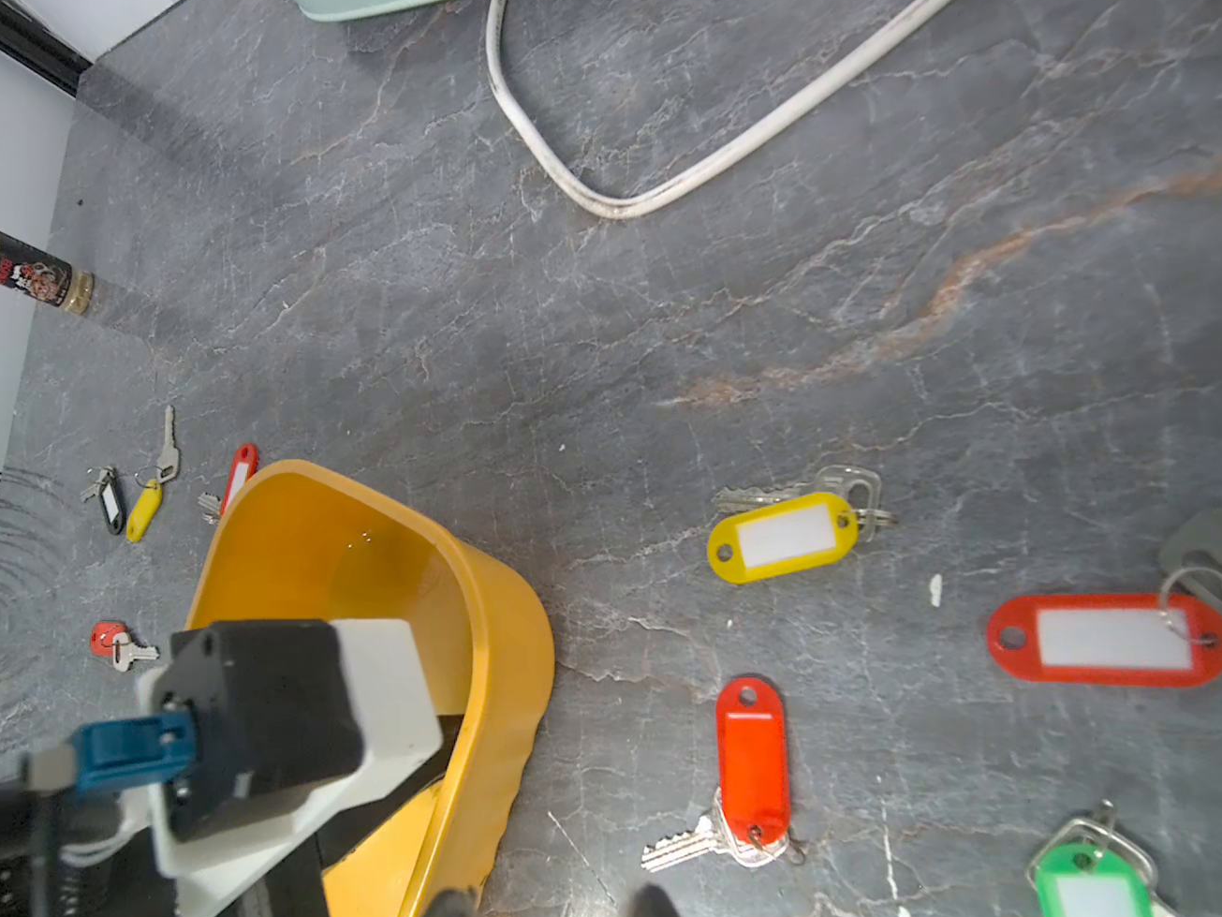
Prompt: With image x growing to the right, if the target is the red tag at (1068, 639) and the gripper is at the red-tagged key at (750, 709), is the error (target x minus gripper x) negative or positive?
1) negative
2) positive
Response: 2

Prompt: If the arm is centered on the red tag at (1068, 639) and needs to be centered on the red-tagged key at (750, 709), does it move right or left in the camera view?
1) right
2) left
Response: 2

